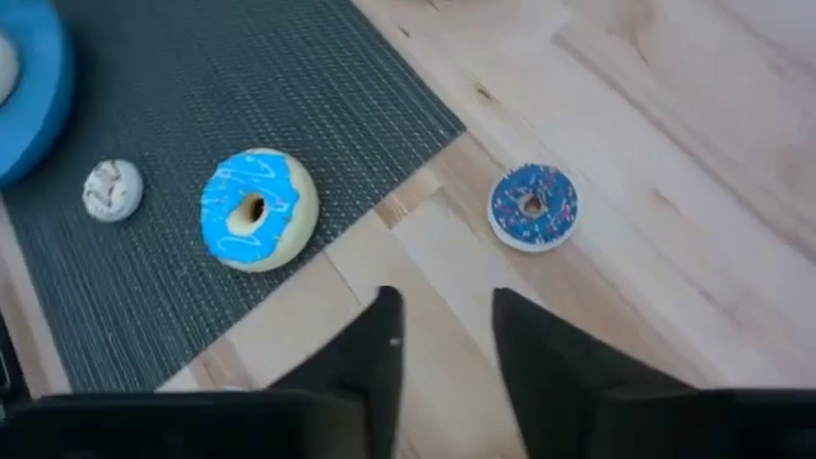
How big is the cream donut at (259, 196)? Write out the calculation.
Actual size: about 8.0 cm
Opposite edges: (259, 148), (259, 270)
Size in pixels = 270 - 148 = 122 px
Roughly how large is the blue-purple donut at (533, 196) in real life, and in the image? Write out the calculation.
Actual size: about 4.7 cm
Opposite edges: (488, 208), (578, 208)
Size in pixels = 578 - 488 = 90 px
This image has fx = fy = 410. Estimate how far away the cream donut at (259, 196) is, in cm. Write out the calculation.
Depth = focal length * actual size / size in pixels = 410 * 8.0 / 122 = 26.9 cm
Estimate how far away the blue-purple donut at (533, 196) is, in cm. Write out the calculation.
Depth = focal length * actual size / size in pixels = 410 * 4.7 / 90 = 21.4 cm
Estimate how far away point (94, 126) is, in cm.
36.5
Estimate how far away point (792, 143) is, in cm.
21.1
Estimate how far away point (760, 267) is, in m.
0.21
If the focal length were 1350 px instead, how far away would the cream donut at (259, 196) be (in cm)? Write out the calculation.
Depth = focal length * actual size / size in pixels = 1350 * 8.0 / 122 = 88.5 cm
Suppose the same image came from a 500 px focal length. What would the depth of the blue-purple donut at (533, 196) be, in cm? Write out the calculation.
Depth = focal length * actual size / size in pixels = 500 * 4.7 / 90 = 26.1 cm
